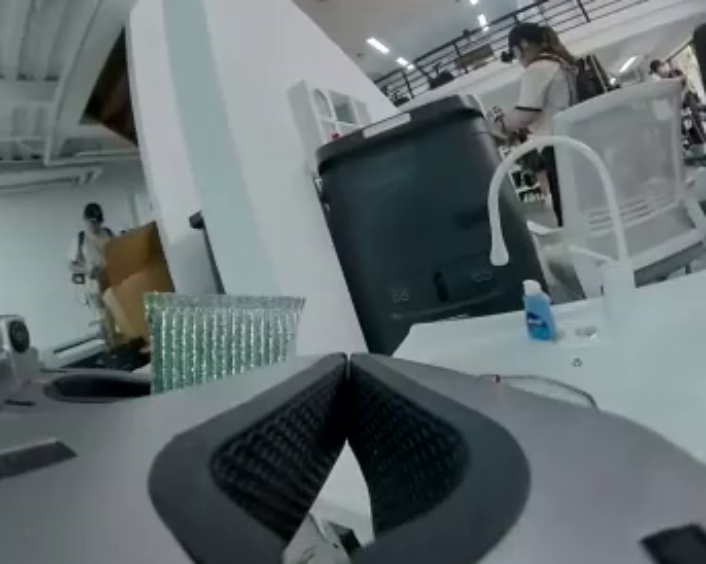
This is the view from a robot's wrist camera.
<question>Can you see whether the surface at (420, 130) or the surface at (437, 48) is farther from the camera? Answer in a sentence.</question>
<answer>Between the surface at (420, 130) and the surface at (437, 48), the more distant from the lens is the surface at (437, 48).</answer>
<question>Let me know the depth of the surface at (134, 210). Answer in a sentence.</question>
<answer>The surface at (134, 210) has a depth from the camera of 3.35 m.</answer>
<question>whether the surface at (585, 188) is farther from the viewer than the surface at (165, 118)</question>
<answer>No</answer>
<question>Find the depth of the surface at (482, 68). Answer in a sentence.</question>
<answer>Relative to the camera, the surface at (482, 68) sits at a depth of 4.10 m.</answer>
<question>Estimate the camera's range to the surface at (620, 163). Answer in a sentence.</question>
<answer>The surface at (620, 163) appears at a camera distance of 0.64 m.</answer>
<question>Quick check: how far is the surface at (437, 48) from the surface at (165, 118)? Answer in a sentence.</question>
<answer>A string stretched from the surface at (437, 48) to the surface at (165, 118) would measure 5.32 m.</answer>
